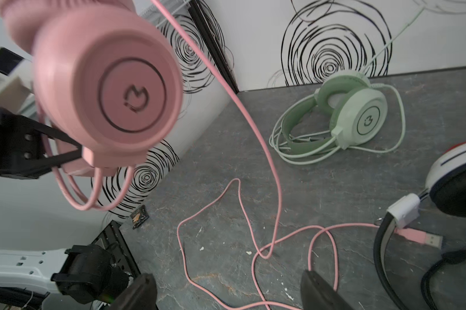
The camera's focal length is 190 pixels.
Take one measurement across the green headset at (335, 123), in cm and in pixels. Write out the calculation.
True size ≈ 15.3 cm
Endpoints: (329, 77), (339, 149)
Size in pixels = √((339 - 329)² + (149 - 77)²) = 73 px
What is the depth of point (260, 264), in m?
0.347
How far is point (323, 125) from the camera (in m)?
0.484
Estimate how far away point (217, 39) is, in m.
0.814
